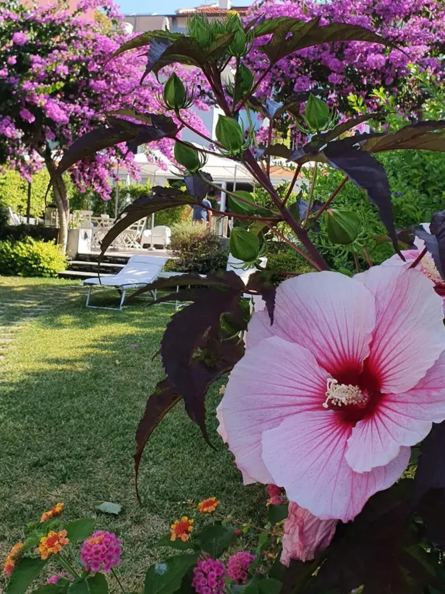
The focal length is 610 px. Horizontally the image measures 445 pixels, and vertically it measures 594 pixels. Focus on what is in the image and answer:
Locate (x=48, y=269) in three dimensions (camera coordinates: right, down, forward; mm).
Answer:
(-3557, -561, 12411)

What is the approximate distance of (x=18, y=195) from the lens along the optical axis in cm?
1527

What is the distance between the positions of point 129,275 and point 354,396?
863 cm

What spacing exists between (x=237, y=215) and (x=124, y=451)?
322cm

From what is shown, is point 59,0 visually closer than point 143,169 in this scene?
Yes

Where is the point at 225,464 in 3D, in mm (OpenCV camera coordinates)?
(14, 940, 3502)

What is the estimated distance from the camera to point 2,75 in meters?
10.3

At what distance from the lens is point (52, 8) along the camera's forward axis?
11.1m

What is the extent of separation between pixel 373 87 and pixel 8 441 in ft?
20.8

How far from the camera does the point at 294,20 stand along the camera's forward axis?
1.91 feet

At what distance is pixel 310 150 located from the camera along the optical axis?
53 centimetres

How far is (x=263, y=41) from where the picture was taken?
6.15 meters

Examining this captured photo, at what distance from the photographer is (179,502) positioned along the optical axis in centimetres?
294

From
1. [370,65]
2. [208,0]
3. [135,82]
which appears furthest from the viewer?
[208,0]

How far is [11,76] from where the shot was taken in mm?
10578

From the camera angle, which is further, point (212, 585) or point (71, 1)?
point (71, 1)

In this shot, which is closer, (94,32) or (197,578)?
(197,578)

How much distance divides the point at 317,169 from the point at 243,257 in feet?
0.38

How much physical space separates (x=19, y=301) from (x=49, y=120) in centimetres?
390

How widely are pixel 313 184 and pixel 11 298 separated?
9400 millimetres

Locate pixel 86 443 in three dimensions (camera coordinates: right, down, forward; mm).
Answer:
(-813, 866, 3699)

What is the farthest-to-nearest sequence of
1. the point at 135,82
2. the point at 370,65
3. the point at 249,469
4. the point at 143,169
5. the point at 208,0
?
the point at 143,169 → the point at 208,0 → the point at 135,82 → the point at 370,65 → the point at 249,469

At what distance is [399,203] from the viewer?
1.91 meters
